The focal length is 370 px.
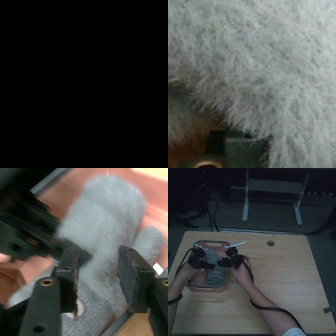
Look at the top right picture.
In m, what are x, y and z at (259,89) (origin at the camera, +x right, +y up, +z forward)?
(0.002, -0.001, 0.082)

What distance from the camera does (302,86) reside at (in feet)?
0.263

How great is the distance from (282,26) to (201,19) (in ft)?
0.058

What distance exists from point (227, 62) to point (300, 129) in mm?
22

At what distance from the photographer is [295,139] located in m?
0.081

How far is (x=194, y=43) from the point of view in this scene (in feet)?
0.272

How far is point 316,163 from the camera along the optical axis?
0.264ft

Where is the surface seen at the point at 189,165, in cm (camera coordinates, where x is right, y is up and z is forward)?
(-1.3, -1.6, 7.5)

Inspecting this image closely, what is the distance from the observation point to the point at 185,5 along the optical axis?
0.271 feet

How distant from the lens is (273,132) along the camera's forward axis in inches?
3.21

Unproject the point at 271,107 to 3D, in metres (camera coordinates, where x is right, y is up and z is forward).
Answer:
(0.004, -0.005, 0.081)

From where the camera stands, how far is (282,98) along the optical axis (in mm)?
81

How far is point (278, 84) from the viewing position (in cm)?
8.1

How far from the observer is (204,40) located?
8.3 centimetres
